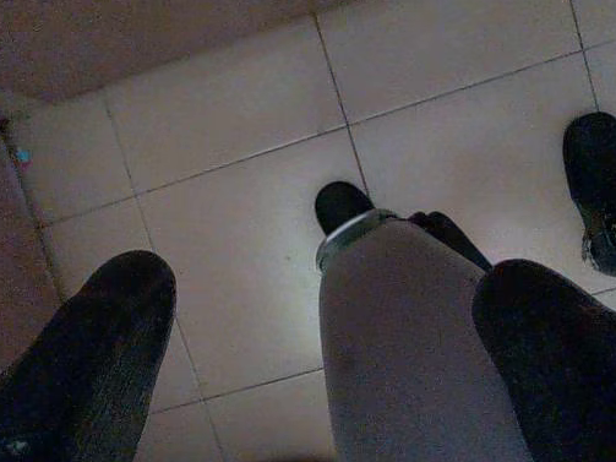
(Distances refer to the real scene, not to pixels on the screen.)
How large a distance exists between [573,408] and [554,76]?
0.588 metres

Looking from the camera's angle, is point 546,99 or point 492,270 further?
point 546,99

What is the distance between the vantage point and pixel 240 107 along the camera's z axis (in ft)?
1.917

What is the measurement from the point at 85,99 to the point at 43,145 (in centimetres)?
7.8

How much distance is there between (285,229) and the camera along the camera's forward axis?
1.971 ft

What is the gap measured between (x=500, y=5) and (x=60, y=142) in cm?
53.8

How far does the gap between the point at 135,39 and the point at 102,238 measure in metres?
0.244

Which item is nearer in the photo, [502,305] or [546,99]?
[502,305]

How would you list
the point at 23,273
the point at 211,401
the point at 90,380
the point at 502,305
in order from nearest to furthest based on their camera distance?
the point at 90,380, the point at 502,305, the point at 23,273, the point at 211,401

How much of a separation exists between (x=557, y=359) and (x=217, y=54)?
1.862 ft

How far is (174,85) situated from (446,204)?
1.149ft

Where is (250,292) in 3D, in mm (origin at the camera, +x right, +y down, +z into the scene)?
(-72, 76, 612)

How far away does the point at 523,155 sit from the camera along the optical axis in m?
0.580

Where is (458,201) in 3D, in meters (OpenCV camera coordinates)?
(0.177, -0.034, 0.589)

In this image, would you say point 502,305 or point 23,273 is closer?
point 502,305

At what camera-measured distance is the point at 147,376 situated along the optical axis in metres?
0.085

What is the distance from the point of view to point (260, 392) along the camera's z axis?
627 millimetres

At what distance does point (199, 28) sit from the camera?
527mm

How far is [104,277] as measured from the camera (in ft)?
0.277

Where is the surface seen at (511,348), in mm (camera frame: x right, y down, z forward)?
(36, 21, 88)

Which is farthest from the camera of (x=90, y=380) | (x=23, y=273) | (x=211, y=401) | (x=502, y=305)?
(x=211, y=401)

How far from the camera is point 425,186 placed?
588 millimetres

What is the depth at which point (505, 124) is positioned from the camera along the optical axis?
1.894ft
